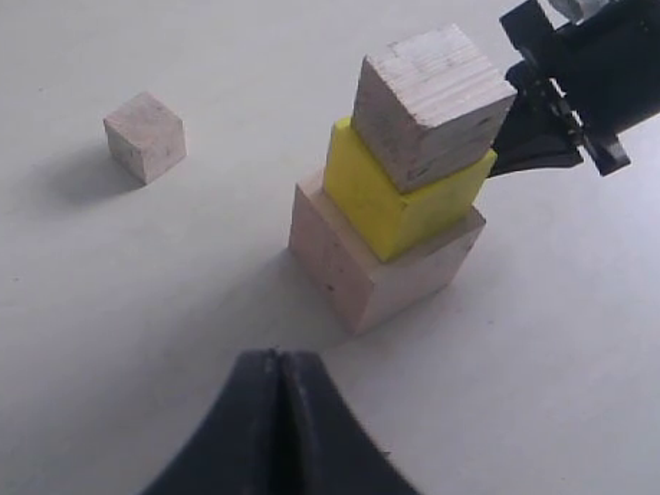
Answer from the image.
If the image were cropped to keep only x < width / 2, would the grainy wood cube at (144, 131) be cut out?

No.

Counting items across the picture from one side, which side, left or right, should you count from for the grainy wood cube at (144, 131) to be counted after the yellow cube at (393, 222)?

Right.

